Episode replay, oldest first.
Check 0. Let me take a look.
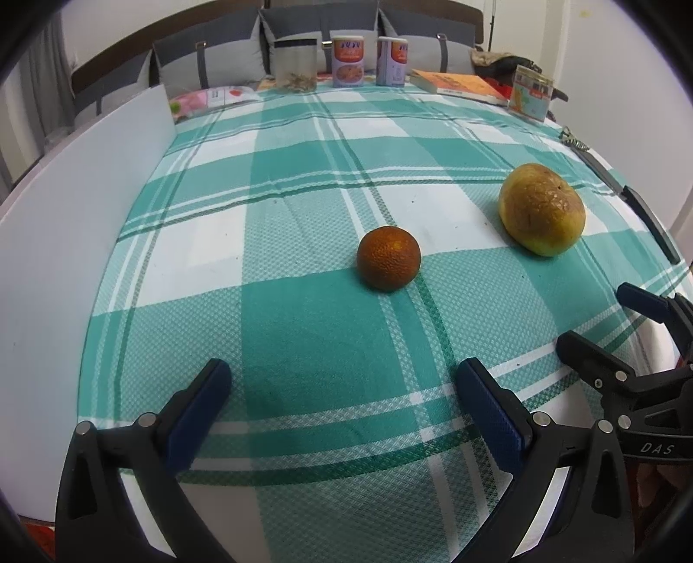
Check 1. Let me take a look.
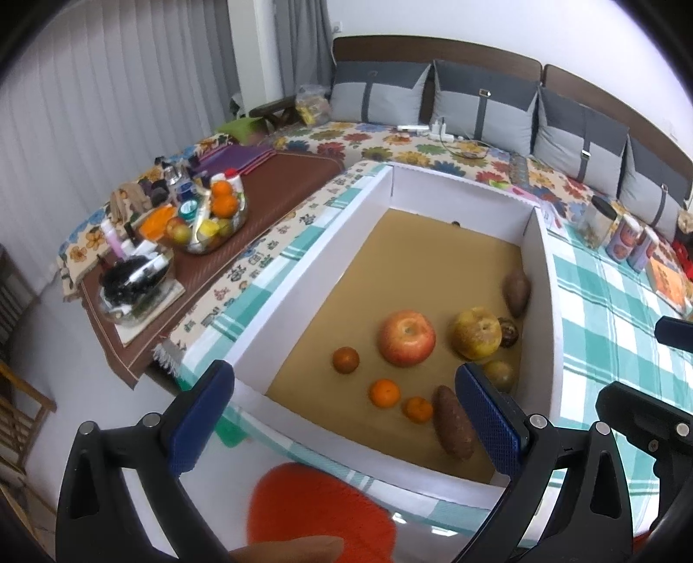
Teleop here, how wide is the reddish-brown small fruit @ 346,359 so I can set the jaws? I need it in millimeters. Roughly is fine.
33 mm
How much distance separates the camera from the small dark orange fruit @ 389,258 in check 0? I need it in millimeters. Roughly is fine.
118 mm
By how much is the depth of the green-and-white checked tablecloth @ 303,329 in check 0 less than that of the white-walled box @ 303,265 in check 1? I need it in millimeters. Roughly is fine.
185 mm
